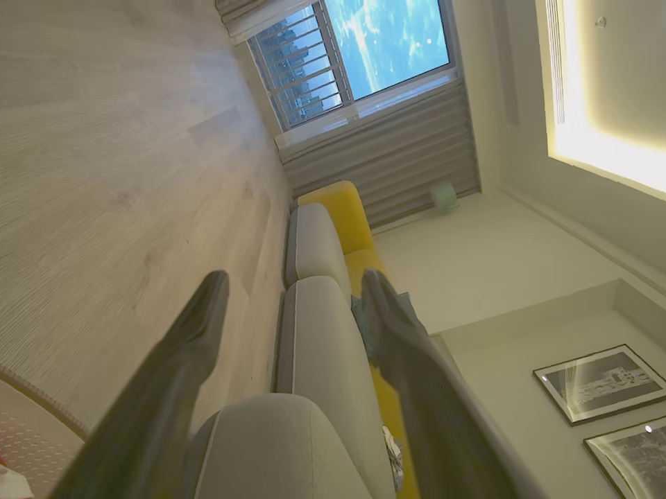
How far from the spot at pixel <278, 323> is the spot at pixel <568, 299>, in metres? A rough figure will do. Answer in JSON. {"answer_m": 2.1}
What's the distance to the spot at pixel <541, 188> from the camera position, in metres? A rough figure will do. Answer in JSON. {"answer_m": 3.4}
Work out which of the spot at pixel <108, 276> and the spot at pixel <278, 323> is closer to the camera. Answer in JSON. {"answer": "spot at pixel <108, 276>"}
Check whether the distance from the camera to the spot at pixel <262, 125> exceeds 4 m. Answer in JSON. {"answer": false}
